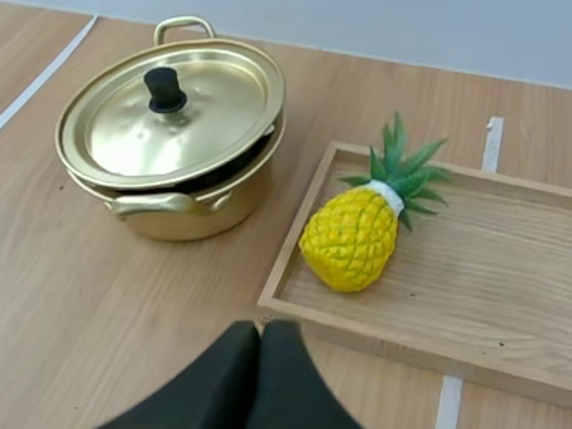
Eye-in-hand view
Compared with the surface at [356, 313], the surface at [82, 5] is farther from the lens by 10.6 in.
Relative to the camera, the surface at [14, 17] sits at a depth of 26.6 in.
In this image, the depth of the surface at [11, 371] is roughly 15.7 in.
Looking through the camera, the surface at [276, 133] is about 16.5 in away.
The distance between the camera and the surface at [119, 276] comes out to 17.2 in.
The surface at [489, 295] lies at roughly 15.3 in from the camera.
